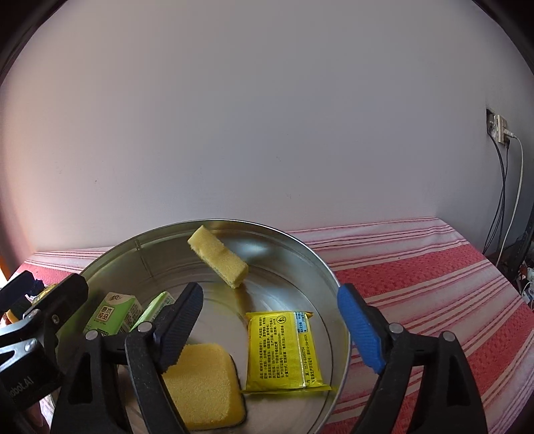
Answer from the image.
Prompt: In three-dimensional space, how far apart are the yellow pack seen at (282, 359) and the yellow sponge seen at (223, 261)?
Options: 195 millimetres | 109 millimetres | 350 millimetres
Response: 109 millimetres

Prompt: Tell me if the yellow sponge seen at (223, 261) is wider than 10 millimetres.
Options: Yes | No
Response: Yes

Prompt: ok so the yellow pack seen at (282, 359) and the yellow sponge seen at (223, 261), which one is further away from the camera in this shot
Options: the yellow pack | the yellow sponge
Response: the yellow sponge

